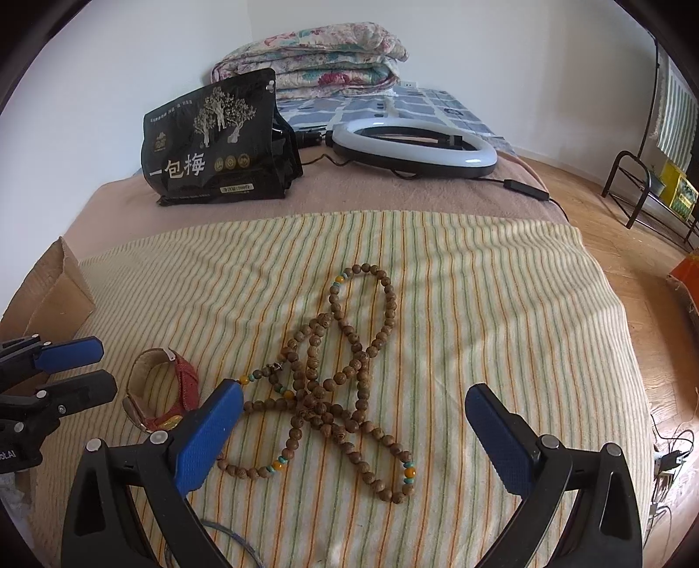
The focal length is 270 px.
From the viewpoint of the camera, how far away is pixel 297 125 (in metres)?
0.536

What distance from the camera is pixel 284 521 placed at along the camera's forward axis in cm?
10.3

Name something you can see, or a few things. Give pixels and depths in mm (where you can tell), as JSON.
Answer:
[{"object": "ring light", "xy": [415, 149]}, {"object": "thin dark ring", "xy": [233, 536]}, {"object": "watch", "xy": [186, 380], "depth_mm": 135}]

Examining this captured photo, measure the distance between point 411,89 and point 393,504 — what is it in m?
1.418

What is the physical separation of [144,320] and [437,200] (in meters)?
0.310

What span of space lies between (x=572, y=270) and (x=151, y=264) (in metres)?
0.425

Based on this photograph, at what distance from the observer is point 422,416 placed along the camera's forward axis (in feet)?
0.442

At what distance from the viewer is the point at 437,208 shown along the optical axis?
25.3cm

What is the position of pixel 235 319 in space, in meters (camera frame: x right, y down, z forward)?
(-0.082, 0.011, 0.178)

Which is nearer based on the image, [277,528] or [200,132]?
[277,528]

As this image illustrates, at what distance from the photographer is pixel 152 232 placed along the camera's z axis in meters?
0.270

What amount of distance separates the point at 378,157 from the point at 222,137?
18.7cm

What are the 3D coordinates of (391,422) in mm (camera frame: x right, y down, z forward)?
(22, 64, 134)

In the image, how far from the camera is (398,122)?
0.413 meters

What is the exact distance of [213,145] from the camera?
24.7 cm

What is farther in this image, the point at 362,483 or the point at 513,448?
the point at 362,483

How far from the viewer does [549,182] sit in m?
1.022

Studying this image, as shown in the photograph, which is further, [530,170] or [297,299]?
[530,170]
